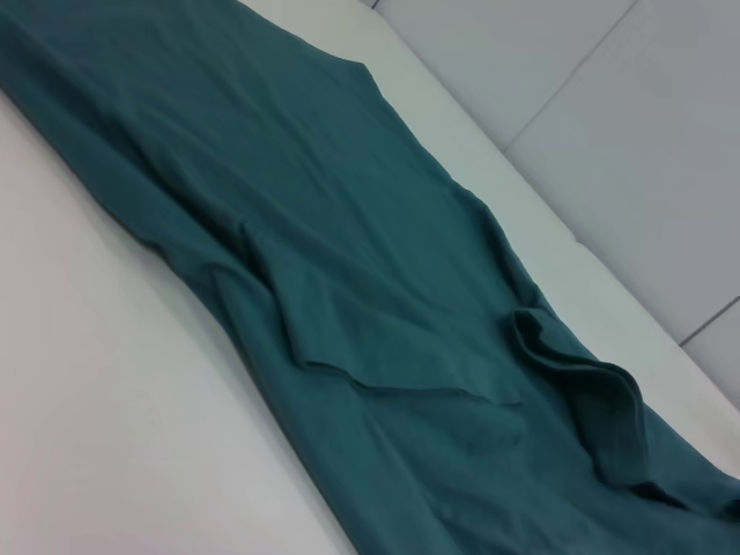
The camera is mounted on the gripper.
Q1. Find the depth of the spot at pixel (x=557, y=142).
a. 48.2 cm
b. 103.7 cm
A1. b.

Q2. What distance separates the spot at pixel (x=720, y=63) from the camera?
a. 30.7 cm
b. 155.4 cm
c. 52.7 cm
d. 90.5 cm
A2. d.

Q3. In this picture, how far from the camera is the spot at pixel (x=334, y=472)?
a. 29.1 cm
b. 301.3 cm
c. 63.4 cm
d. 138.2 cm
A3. a.

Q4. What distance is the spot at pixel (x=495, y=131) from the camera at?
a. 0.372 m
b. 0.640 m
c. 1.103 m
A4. c.

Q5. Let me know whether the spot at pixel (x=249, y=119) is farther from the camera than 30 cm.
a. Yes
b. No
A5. a.

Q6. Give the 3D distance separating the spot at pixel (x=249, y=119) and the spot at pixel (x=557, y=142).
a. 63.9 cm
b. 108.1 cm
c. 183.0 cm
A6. a.

